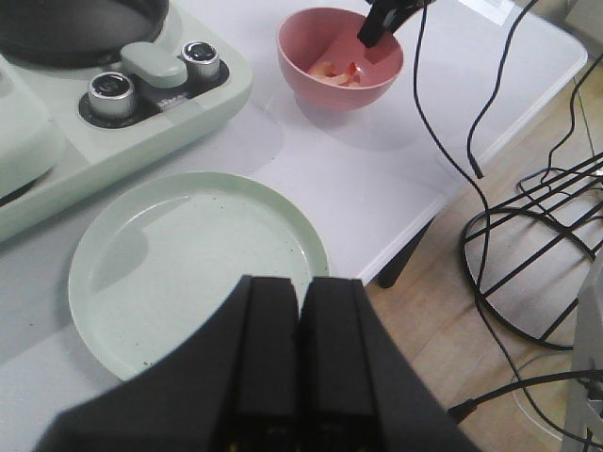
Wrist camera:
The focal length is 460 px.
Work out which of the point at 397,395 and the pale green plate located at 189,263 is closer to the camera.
The point at 397,395
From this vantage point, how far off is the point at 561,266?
About 144.6 cm
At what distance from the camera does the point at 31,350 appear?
About 30.4 cm
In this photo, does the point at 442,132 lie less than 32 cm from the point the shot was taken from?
No
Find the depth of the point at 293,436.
About 7.0 cm
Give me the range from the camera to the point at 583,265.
About 146.7 cm
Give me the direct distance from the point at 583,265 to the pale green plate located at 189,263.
About 148.1 cm
